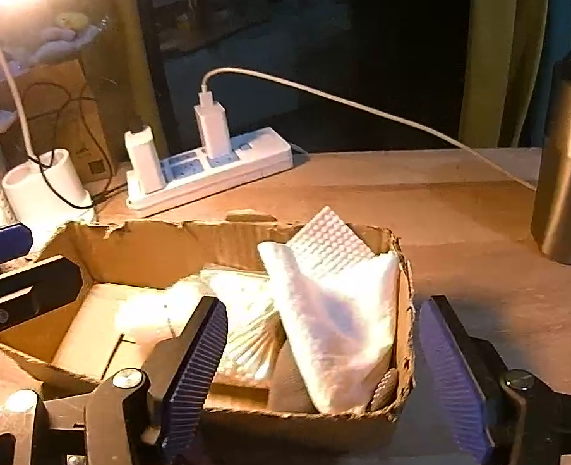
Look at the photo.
Input: Please tell me the depth of point (x=194, y=405) as seen from the camera.
1) 6.5 inches 2) 3.5 inches
Output: 2) 3.5 inches
Input: How much more depth does point (x=55, y=84) have than point (x=103, y=450)?
1) 12.3 inches 2) 21.4 inches
Output: 1) 12.3 inches
Input: Can you estimate how far point (x=238, y=103) is from point (x=194, y=405)?
1) 5.6 inches 2) 12.4 inches 3) 27.1 inches 4) 2.6 inches
Output: 3) 27.1 inches
Input: Point (x=78, y=160) vs point (x=238, y=103): is the first one nearer the camera?
1) No 2) Yes
Output: 2) Yes
Input: Please report the distance between the lens and point (x=422, y=258).
1) 12.1 inches 2) 17.6 inches
Output: 1) 12.1 inches
Input: what is distance of point (x=470, y=93) to the camera
1) 56.4 inches 2) 29.8 inches
Output: 2) 29.8 inches
